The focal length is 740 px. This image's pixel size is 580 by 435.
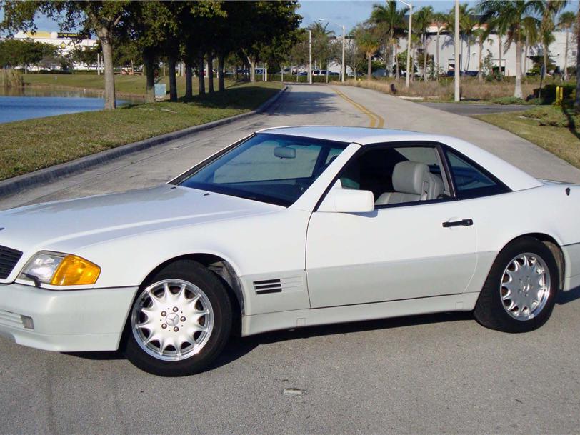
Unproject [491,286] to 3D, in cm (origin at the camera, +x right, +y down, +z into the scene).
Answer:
(148, 51, 543)

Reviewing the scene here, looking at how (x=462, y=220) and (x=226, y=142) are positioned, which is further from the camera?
(x=226, y=142)

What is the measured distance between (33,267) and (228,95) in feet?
125

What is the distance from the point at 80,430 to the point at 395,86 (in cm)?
5982

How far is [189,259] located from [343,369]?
1.22 meters

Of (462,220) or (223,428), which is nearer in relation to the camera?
(223,428)

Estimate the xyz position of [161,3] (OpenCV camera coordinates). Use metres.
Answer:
(-4.36, -7.22, 24.87)

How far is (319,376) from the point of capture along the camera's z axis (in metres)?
4.63

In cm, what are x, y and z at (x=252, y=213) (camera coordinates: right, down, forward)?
(-24, -3, 479)

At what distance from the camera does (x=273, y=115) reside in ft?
103

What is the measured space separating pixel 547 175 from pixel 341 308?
11106 mm

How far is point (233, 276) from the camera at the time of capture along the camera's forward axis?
4.64 meters

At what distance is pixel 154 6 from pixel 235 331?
71.9 ft

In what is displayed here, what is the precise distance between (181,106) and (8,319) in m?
26.3

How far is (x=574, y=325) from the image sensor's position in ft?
19.3

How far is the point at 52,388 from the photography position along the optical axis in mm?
4301

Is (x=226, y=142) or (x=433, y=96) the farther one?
(x=433, y=96)

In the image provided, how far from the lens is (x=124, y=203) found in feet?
17.0

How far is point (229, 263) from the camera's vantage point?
15.0ft

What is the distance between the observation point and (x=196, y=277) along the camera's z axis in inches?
176

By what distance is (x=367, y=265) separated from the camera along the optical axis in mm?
4951

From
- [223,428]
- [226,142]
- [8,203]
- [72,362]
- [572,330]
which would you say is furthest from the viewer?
[226,142]

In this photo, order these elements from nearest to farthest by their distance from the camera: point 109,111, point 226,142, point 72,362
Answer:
1. point 72,362
2. point 226,142
3. point 109,111
